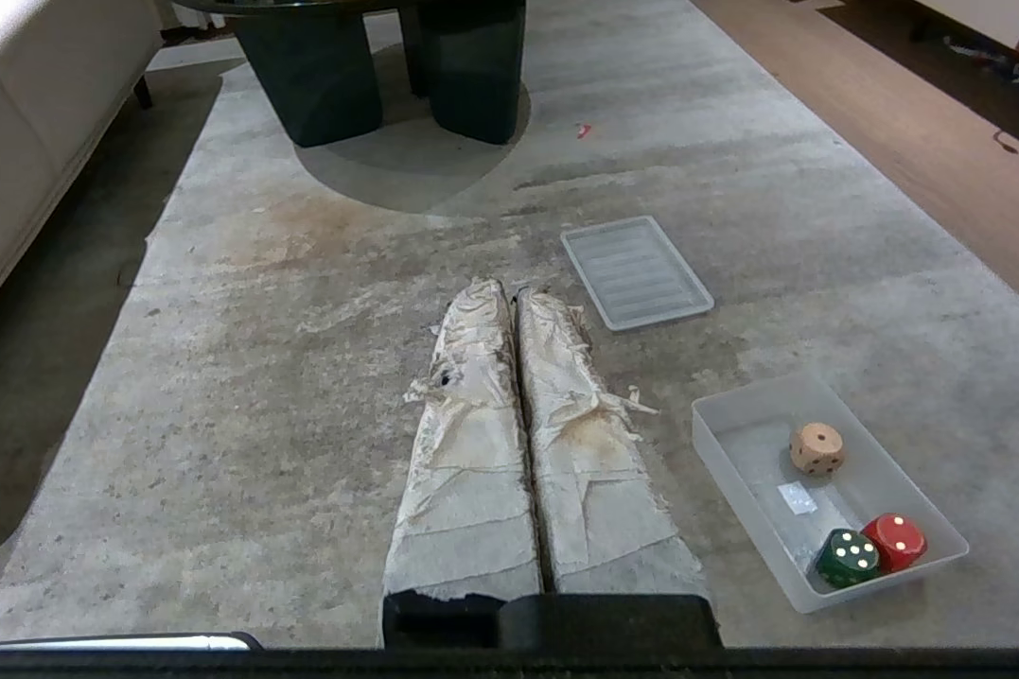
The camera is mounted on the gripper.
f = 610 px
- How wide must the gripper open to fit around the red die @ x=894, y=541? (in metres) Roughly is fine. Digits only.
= 0.05
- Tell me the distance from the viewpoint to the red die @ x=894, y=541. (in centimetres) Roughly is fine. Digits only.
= 65
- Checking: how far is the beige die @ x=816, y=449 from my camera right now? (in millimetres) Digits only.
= 743
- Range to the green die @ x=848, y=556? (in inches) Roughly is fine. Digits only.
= 26
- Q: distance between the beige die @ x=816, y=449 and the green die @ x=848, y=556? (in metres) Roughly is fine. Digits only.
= 0.14
